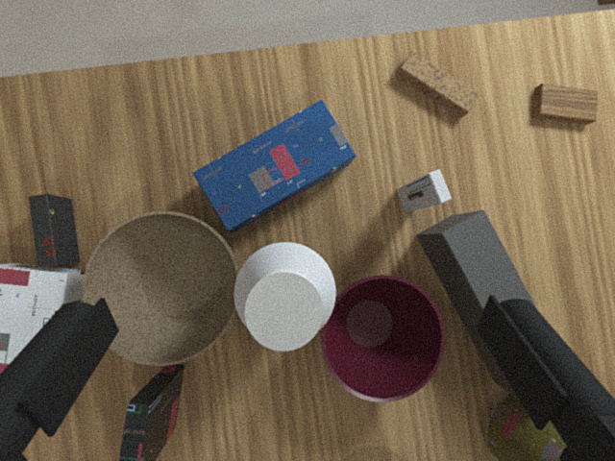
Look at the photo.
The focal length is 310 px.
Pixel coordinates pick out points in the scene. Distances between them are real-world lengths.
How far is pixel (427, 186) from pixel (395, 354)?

approx. 136 millimeters

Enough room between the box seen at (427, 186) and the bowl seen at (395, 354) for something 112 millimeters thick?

no

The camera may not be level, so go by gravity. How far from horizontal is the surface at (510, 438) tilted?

approx. 90 deg

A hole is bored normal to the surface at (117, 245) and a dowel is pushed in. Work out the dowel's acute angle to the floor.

approx. 22 deg

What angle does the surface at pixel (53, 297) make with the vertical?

approx. 90 deg

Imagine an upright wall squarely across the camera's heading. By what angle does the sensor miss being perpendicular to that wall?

approx. 4 deg

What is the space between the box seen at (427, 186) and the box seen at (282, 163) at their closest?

approx. 46 millimeters

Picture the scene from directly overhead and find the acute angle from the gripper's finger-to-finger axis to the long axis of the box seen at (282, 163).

approx. 31 deg

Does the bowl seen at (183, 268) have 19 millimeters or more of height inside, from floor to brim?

yes

